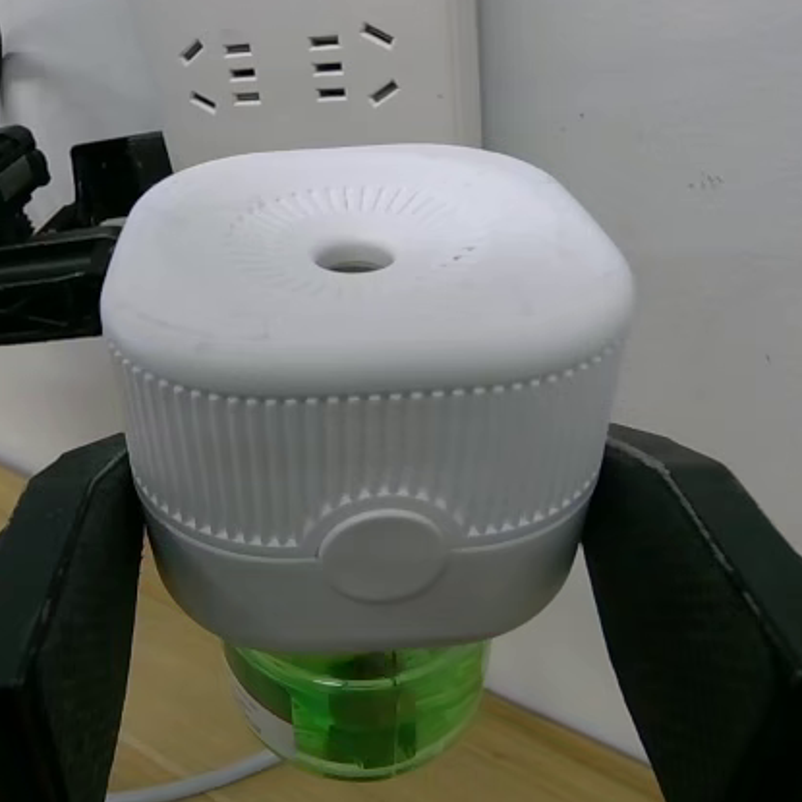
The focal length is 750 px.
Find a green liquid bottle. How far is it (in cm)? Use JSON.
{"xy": [372, 716], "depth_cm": 9.5}
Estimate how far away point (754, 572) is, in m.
0.064
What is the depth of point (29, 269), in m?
0.198
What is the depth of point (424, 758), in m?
0.106
